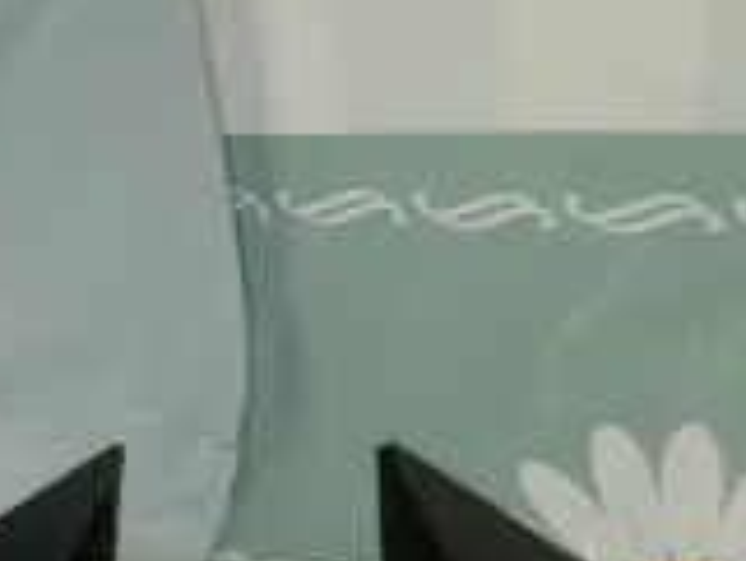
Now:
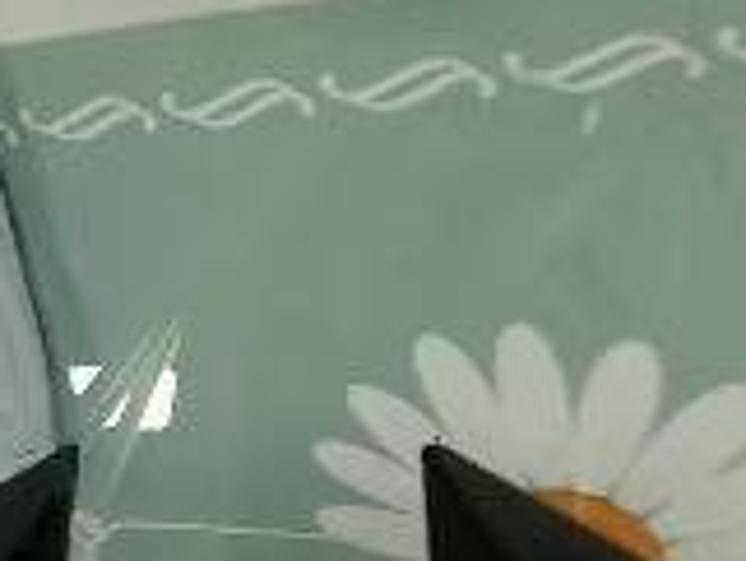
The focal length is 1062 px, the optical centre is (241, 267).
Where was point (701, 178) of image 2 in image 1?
out of view
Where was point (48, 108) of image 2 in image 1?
[302, 192]
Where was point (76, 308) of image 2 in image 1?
[281, 367]
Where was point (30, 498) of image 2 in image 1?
on the gripper
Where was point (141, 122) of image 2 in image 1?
[386, 217]
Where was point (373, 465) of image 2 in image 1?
hidden
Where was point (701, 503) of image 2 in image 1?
out of view
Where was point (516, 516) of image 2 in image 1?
on the gripper
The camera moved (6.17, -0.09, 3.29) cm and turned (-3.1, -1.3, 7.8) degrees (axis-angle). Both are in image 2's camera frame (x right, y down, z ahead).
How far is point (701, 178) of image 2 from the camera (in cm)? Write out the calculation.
Match in image 1: out of view, so can't triangulate
Depth ≈ 19.9 cm
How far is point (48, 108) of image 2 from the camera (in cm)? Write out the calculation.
Match in image 1: (302, 192)
Lens distortion: small
Corrected for the turn = (302, 192) rotated by (3.1, 1.3, -7.8) degrees = (312, 125)
Disparity in x = 312 - 48 = 264 px
Pixels from centre = 312 - 241 = 71 px
Depth = (focal length · move right - pixels from centre · move ahead) / disparity = (1062 · 6.17 - 71 · 3.29) / 264 = (6552.54 - 233.59) / 264 = 6318.95 / 264 = 23.9 cm
